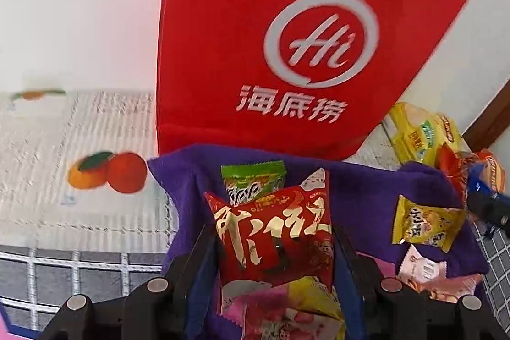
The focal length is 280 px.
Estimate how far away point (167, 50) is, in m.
0.17
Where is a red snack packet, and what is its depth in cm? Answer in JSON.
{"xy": [276, 239], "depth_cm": 10.4}
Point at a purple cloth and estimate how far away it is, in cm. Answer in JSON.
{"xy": [363, 196], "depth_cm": 30.9}
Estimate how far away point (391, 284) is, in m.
0.07
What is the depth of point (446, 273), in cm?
27.8
